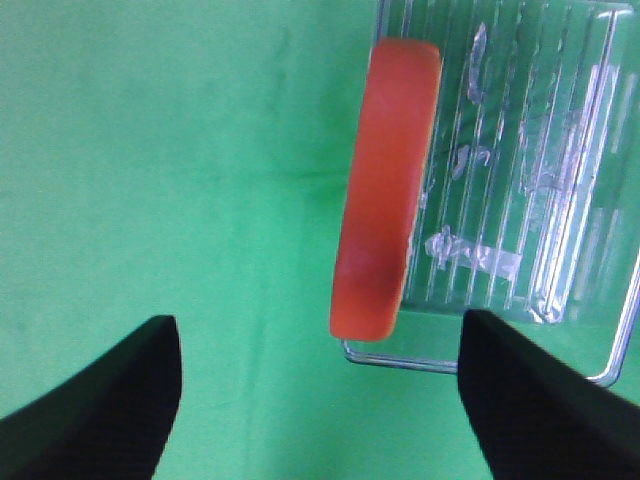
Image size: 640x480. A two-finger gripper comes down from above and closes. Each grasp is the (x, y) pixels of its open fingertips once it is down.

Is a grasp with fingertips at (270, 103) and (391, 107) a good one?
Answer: No

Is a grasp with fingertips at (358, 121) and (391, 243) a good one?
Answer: No

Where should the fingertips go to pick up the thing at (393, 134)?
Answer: [[311, 176], [439, 192]]

